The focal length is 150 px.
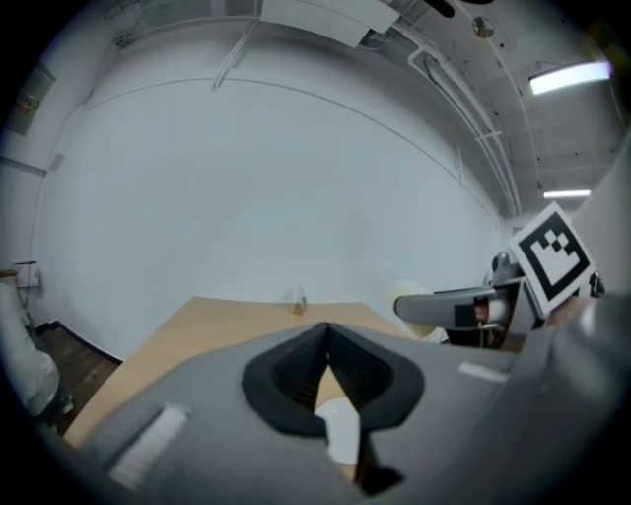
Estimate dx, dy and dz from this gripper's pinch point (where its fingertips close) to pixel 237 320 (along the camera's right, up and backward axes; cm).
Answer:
(-31.3, -20.3, -37.7)

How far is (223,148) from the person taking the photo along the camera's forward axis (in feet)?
1.85

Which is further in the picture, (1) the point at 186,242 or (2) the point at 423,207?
(2) the point at 423,207

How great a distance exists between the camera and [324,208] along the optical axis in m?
0.76

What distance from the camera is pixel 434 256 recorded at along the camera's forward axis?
1107mm

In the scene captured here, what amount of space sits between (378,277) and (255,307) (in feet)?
2.37

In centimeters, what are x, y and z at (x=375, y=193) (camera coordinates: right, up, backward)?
(34.8, 35.7, -85.3)

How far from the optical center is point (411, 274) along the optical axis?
1.01 meters

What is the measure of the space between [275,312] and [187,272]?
457 millimetres

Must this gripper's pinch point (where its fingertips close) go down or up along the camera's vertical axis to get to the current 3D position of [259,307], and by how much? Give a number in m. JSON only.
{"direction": "down", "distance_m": 0.199}

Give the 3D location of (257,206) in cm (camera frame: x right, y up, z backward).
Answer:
(-28.4, 21.0, -65.0)

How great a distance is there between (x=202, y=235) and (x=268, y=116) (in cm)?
70.4

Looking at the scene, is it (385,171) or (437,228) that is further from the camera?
(437,228)

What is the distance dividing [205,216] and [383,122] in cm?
131.0

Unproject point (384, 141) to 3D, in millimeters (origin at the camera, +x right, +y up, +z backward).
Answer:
(461, 779, -862)

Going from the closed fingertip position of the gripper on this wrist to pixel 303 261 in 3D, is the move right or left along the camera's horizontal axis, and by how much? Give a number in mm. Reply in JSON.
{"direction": "left", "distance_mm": 86}

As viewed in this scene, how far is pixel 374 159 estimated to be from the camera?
839mm

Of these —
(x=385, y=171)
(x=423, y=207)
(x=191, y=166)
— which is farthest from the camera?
(x=423, y=207)

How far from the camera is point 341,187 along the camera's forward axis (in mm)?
778

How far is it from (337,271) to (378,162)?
0.75m

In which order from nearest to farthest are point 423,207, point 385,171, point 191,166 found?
point 191,166
point 385,171
point 423,207

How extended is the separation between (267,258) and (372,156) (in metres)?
0.89

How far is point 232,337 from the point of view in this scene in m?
0.39

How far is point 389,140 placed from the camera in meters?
0.88

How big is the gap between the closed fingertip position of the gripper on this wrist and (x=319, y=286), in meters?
0.68

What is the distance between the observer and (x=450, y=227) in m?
1.19

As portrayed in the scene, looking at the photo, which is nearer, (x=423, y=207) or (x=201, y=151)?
(x=201, y=151)
